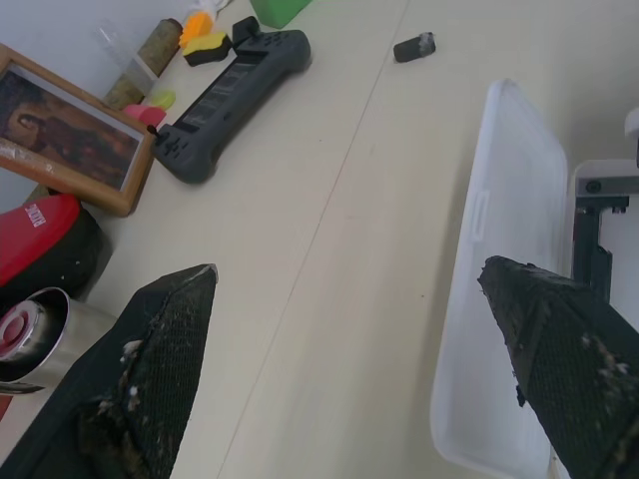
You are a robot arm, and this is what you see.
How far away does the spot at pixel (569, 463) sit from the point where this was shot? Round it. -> 7 cm
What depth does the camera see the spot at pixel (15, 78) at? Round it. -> 49 cm
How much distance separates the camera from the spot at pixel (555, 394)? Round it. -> 7 cm
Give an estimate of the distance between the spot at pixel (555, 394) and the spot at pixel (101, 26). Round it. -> 73 cm
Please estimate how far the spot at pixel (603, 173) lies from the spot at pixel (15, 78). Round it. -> 64 cm
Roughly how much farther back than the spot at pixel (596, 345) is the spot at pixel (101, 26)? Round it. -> 52 cm
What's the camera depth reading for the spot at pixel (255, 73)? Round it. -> 50 cm
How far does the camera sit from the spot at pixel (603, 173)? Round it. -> 29 cm
